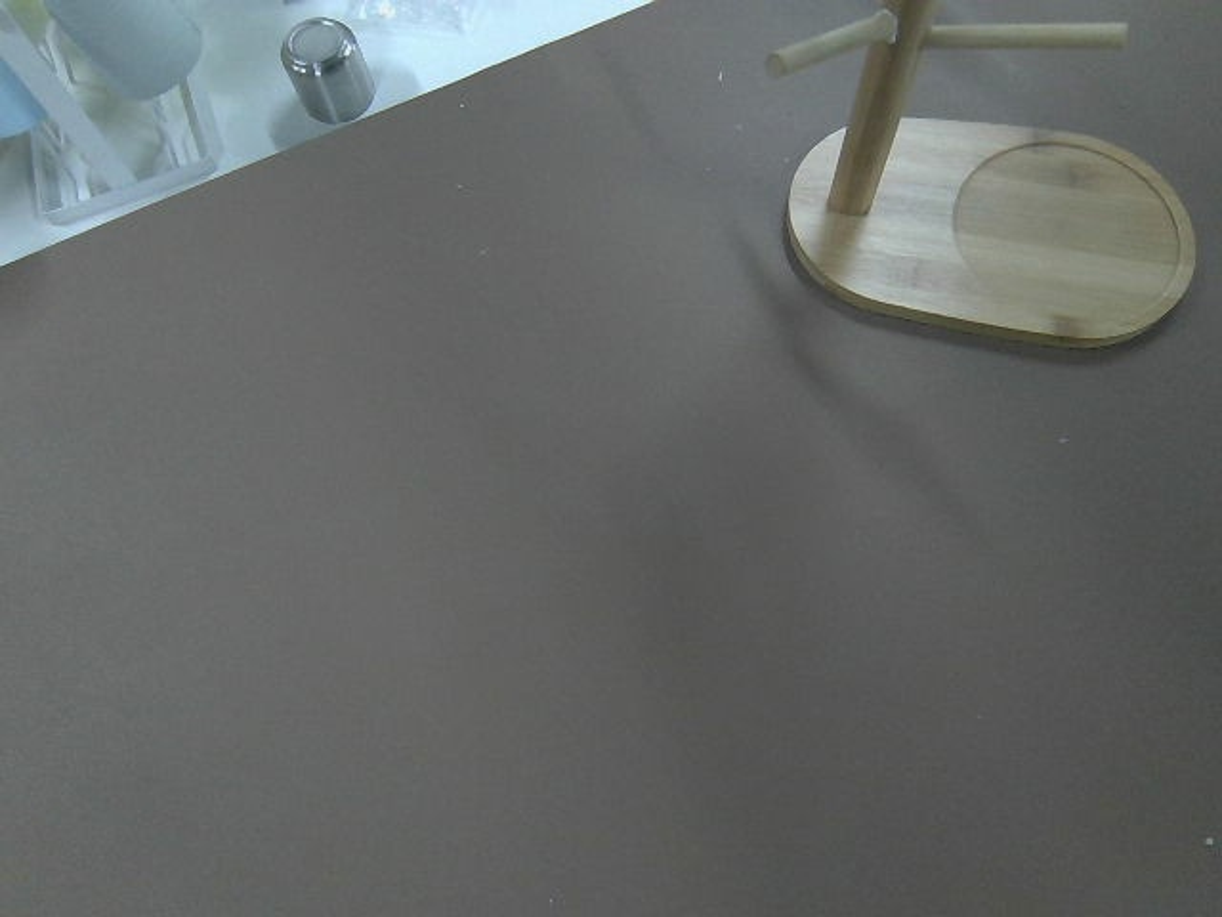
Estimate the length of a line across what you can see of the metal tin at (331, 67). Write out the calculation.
True size: about 5.5 cm
Opposite edges: (294, 87), (360, 53)
Apparent size = sqrt((360 - 294)^2 + (87 - 53)^2) = 74 px
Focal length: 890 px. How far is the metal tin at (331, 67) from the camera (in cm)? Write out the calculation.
Distance = focal length * true size / apparent size = 890 * 5.5 / 74 = 66.1 cm
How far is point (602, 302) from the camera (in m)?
0.493
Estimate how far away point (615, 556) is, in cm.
43.7
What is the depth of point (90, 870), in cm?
39.5
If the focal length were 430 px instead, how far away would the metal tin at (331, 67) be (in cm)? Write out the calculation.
Distance = focal length * true size / apparent size = 430 * 5.5 / 74 = 32.0 cm
